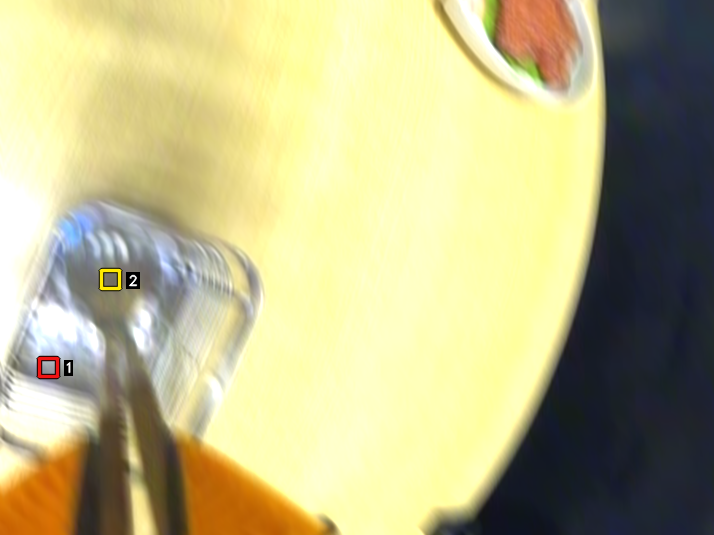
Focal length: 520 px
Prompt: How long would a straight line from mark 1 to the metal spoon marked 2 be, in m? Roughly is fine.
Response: Close to 0.06 meters.

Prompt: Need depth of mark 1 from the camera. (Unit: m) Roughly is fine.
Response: Estimated at 0.22 meters.

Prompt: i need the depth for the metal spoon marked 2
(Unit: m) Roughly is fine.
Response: I'd estimate 0.22 meters.

